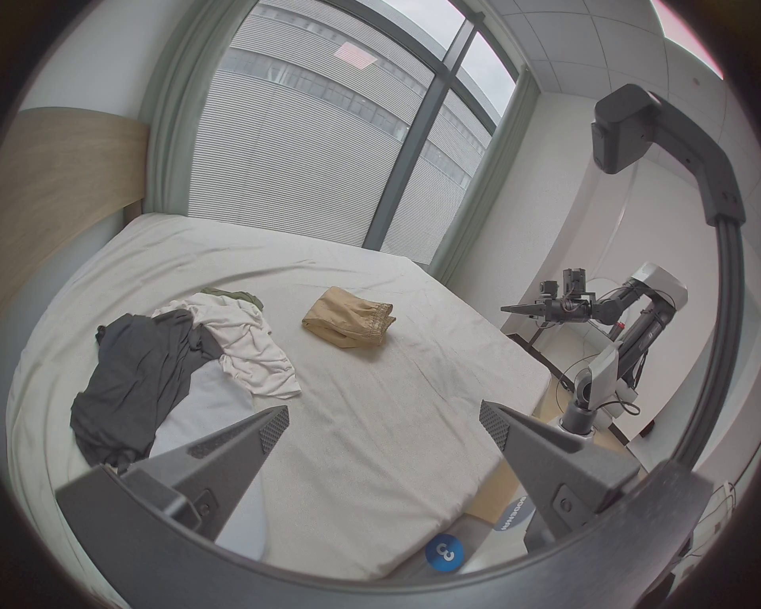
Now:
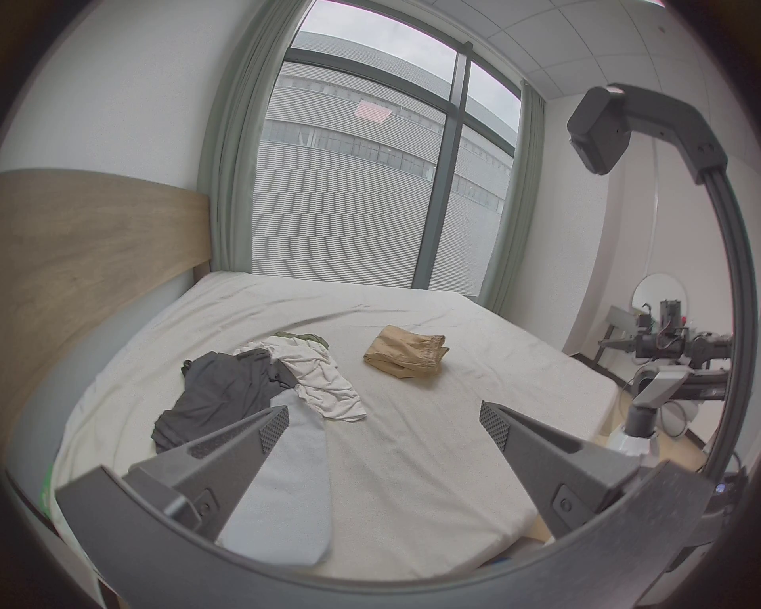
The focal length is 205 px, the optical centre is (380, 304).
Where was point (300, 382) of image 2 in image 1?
[225, 352]
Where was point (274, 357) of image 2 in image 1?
[196, 320]
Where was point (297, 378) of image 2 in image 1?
[222, 346]
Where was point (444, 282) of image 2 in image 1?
[396, 246]
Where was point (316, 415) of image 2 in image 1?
[243, 392]
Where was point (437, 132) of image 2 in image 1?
[418, 93]
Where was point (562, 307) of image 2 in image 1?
[508, 289]
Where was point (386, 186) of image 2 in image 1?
[353, 134]
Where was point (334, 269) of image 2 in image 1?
[281, 218]
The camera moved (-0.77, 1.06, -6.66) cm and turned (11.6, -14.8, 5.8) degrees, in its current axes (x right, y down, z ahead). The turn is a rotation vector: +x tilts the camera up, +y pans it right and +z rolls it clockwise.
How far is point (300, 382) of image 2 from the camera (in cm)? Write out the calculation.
In image 1: (225, 352)
Lens distortion: too large to triangulate
Depth: about 43.4 cm
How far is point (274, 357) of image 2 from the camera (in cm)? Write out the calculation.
In image 1: (196, 320)
Lens distortion: too large to triangulate
Depth: about 46.7 cm
